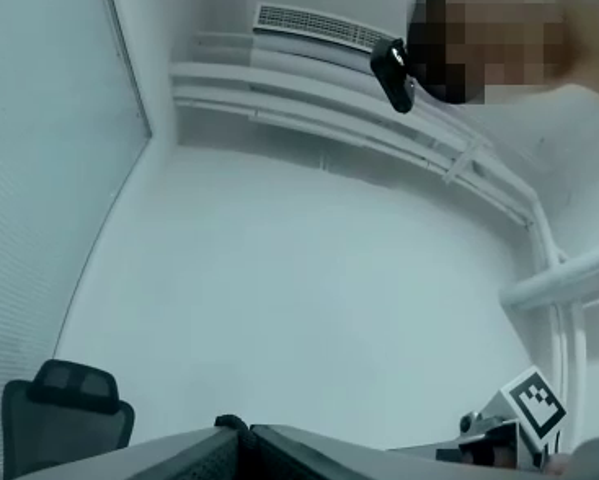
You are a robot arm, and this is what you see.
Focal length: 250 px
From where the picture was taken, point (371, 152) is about 223cm away.
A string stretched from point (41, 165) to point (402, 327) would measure 192cm.
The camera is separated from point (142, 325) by 103cm.
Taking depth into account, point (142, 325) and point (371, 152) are 220cm apart.
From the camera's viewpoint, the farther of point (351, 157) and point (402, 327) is point (351, 157).
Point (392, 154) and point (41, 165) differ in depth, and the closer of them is point (41, 165).
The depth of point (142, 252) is 124cm.
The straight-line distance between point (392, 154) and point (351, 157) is 37cm.
